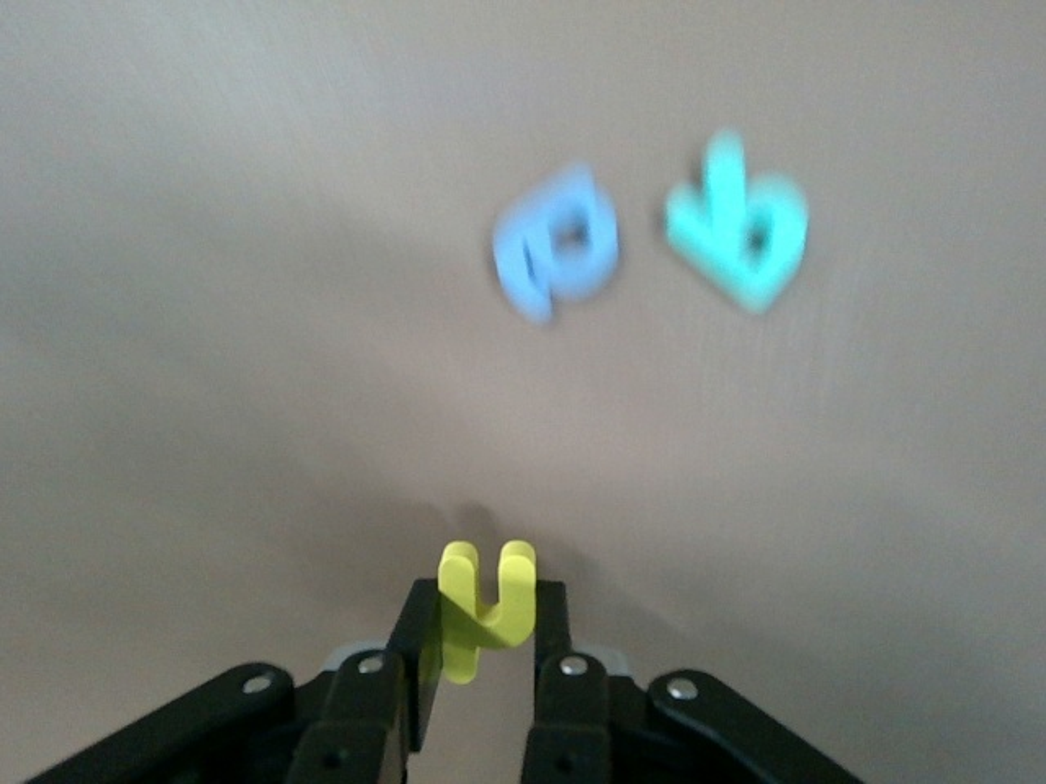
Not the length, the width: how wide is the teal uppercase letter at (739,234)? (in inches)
My estimate is 1.3in.
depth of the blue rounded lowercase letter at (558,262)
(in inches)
6.6in, roughly.
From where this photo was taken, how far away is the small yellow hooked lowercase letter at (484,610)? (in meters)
Approximately 0.156m.
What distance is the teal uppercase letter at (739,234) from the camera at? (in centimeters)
Estimated at 16.5cm.
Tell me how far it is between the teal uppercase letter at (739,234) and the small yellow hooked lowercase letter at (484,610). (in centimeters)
11.6cm
